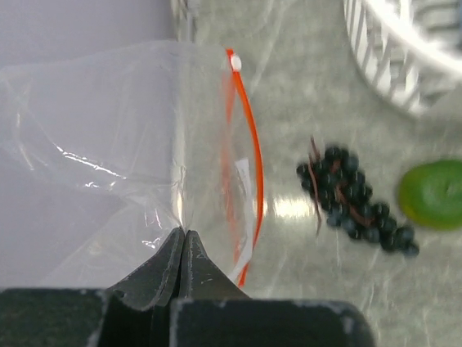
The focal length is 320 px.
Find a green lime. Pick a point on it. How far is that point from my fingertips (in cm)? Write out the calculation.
Where the fingertips would meet: pixel (186, 236), depth: about 14.9 cm
Green lime: pixel (430, 188), depth: about 30.9 cm
Forward = object depth - fingertip depth = 30.9 - 14.9 = 16.0 cm
Right of the fingertips: about 23.2 cm
Down from the fingertips: about -2.7 cm
Distance = sqrt(forward^2 + right^2 + down^2) = sqrt(16.0^2 + 23.2^2 + (-2.7)^2) = 28.3 cm
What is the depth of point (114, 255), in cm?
35.5
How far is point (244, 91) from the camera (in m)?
0.43
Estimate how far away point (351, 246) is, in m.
0.37
